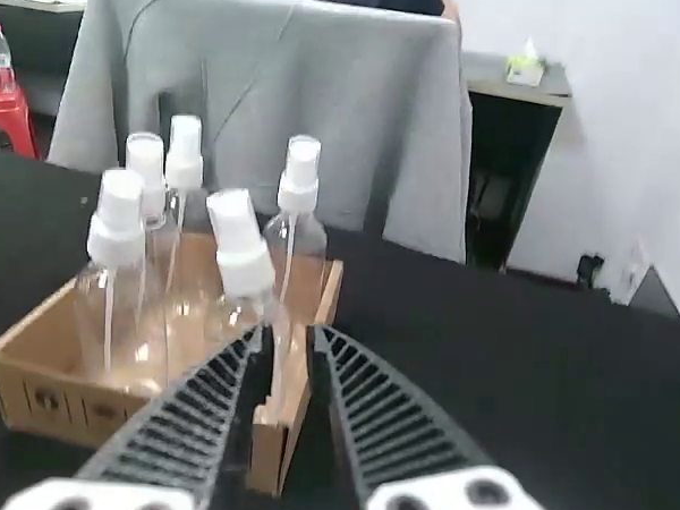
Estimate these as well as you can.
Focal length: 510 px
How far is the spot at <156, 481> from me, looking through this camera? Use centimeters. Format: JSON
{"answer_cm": 8.0}
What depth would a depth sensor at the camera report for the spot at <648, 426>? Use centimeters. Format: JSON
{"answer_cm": 31.8}
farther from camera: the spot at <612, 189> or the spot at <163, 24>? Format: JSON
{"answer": "spot at <612, 189>"}
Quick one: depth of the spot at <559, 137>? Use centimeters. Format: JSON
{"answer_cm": 146.2}
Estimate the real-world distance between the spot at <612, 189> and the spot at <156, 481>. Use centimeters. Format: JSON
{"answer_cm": 155.3}
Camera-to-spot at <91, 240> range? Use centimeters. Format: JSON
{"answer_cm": 22.6}
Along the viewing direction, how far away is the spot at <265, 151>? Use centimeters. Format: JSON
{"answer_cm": 64.3}
